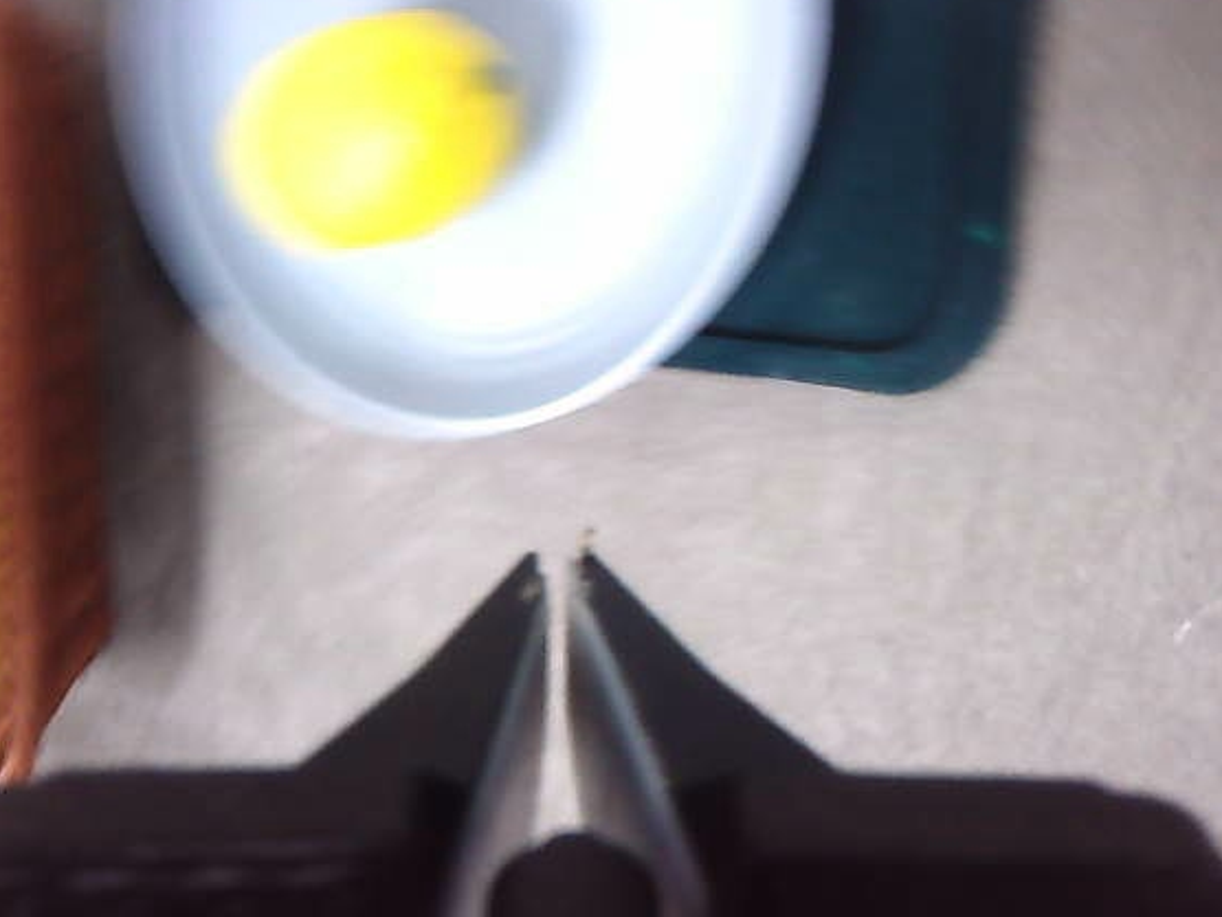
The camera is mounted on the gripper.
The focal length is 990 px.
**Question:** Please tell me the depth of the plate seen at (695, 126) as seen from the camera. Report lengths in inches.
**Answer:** Roughly 9.2 inches from the viewpoint.

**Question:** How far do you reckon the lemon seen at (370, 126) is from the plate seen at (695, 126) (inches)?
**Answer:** approx 3.0 inches

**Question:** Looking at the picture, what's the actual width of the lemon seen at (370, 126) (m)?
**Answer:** roughly 0.050 meters

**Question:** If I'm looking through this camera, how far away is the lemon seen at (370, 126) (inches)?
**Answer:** About 8.7 inches.

